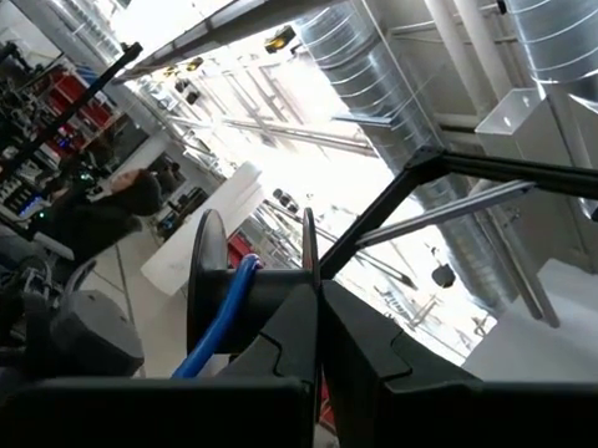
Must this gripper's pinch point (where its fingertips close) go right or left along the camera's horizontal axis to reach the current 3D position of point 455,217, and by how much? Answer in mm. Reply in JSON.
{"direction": "right", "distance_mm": 259}

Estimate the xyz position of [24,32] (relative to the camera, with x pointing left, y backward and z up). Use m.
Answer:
(3.382, -4.751, 2.356)

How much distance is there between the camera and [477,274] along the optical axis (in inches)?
151.95

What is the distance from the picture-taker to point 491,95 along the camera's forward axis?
2538 millimetres

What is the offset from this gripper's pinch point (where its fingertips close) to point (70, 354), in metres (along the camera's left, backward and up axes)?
(0.144, -0.127, -0.060)

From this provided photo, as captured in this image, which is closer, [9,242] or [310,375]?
[310,375]

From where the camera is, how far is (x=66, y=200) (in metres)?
2.24

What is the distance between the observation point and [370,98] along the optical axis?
287.9 centimetres

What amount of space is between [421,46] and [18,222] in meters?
2.67

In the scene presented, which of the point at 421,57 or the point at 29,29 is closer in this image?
the point at 421,57

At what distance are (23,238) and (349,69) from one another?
2219 mm

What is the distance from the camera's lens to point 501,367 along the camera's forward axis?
343.3 centimetres

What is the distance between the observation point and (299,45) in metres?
3.60

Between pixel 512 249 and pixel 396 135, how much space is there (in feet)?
3.92

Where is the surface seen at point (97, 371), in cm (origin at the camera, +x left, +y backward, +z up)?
(12.7, -24.6, -9.3)

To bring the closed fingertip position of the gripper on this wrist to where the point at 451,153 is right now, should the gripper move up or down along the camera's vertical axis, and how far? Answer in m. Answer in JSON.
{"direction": "up", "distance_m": 0.149}

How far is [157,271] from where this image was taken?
5455mm

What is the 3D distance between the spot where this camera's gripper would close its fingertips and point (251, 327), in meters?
0.02

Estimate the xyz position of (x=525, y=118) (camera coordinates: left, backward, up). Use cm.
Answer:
(-99.4, -182.7, 46.4)

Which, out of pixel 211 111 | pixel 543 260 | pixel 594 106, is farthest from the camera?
pixel 211 111

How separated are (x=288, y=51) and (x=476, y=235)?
7.719 feet

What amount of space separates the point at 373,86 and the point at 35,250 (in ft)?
7.63

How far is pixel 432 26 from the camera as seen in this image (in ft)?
8.28

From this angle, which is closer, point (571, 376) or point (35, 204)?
point (35, 204)

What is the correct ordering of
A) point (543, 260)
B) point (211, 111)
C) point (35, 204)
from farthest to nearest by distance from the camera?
point (211, 111) > point (543, 260) > point (35, 204)

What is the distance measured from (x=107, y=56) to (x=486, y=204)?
574.4 cm

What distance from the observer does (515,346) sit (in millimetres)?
3466
